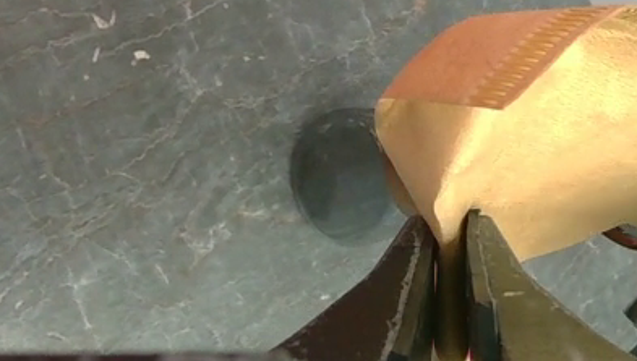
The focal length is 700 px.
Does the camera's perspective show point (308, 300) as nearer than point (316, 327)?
No

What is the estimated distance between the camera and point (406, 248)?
0.119 m

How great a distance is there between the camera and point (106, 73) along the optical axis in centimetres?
38.2

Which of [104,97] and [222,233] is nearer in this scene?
[104,97]

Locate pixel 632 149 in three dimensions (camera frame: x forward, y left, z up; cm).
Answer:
(14.9, -7.1, 0.7)

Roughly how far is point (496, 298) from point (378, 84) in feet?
1.353

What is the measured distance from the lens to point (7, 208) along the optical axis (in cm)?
35.0

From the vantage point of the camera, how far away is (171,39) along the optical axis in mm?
405

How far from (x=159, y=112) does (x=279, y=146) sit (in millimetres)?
77

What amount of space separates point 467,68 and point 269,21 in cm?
31.9

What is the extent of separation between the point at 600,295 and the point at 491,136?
569mm

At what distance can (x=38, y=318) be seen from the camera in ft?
1.158

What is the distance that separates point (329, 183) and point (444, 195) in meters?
0.309

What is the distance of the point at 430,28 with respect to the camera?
53.6 centimetres

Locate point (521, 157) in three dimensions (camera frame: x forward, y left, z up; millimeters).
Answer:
(148, -44, 5)

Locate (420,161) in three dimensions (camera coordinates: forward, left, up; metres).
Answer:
(0.149, -0.022, 0.004)

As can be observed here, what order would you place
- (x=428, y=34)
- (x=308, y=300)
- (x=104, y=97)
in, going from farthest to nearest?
1. (x=428, y=34)
2. (x=308, y=300)
3. (x=104, y=97)

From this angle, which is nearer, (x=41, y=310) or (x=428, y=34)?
(x=41, y=310)

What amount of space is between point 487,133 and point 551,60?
2.0 centimetres

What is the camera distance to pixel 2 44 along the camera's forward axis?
13.96 inches

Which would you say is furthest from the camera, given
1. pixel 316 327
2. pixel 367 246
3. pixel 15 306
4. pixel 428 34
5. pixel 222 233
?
pixel 428 34

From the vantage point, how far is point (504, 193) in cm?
15.4

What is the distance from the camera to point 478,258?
0.369 ft
